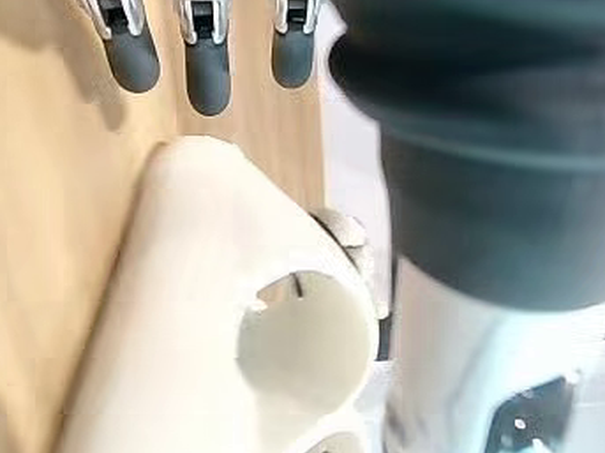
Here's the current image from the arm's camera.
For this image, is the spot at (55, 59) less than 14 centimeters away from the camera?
yes

